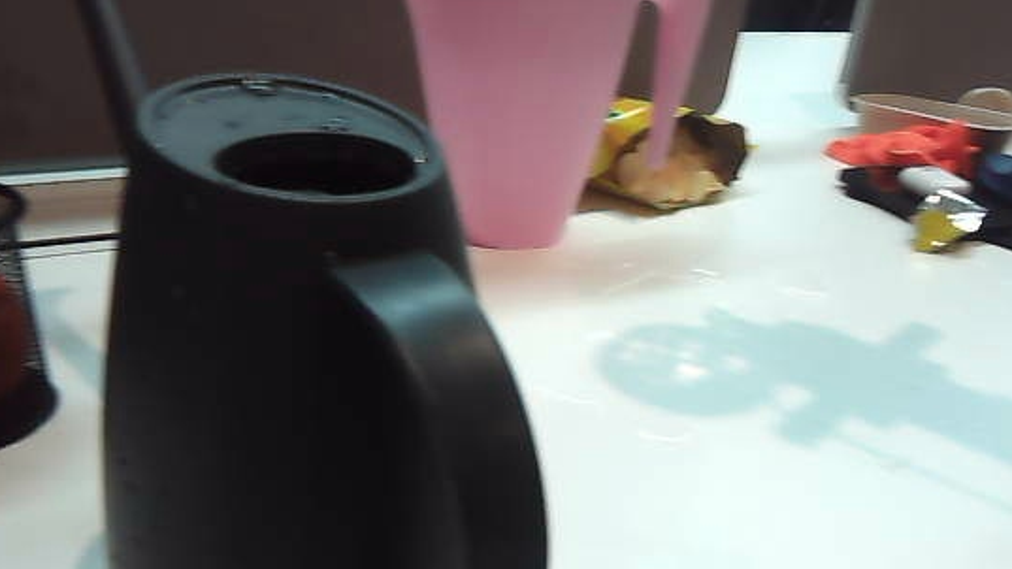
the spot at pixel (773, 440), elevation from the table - 0.0 inches
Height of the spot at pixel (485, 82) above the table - 4.7 inches
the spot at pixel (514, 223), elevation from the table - 0.8 inches
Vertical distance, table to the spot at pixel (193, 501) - 3.4 inches
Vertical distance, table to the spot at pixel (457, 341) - 5.6 inches
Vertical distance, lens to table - 9.1 inches
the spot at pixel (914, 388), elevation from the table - 0.0 inches
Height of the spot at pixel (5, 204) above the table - 3.7 inches
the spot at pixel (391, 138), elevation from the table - 6.6 inches
